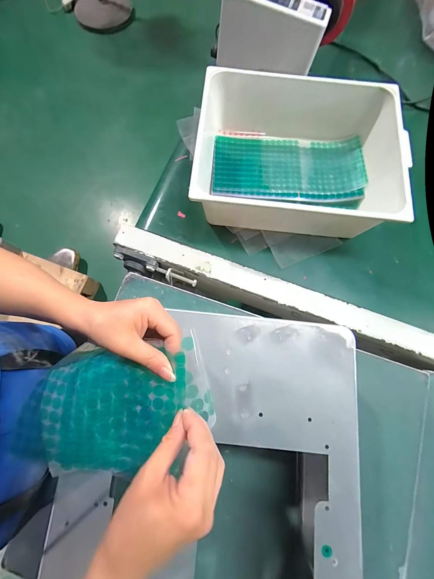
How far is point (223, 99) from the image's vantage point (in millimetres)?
474

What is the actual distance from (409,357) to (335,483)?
318mm

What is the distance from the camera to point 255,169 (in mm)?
506

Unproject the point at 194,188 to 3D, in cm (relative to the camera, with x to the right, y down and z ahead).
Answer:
(-3.5, -15.8, 37.4)

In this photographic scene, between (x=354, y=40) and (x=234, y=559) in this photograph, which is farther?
(x=354, y=40)

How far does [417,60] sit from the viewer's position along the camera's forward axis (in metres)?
0.680

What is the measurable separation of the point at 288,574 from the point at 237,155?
2.424 ft

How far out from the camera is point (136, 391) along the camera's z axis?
23.8 centimetres

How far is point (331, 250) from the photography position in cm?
47.9

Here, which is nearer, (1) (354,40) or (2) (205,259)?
(2) (205,259)

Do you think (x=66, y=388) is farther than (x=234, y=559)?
No

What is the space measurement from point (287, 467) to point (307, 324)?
0.258 metres

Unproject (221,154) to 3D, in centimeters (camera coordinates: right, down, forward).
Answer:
(1.1, -29.0, 51.5)

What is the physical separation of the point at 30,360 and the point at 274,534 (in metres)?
0.465

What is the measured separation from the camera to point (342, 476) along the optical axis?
0.914ft

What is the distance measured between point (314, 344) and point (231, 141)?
460mm

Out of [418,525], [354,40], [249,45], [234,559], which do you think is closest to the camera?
[234,559]

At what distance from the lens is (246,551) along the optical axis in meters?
0.377

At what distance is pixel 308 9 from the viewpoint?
45.5cm

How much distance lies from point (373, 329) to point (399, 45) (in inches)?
39.68

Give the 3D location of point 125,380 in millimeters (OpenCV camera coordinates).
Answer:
(-90, 90, 236)

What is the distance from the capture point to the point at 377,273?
478 millimetres

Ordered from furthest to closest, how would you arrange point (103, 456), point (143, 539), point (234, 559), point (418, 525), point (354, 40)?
point (354, 40) → point (418, 525) → point (234, 559) → point (103, 456) → point (143, 539)
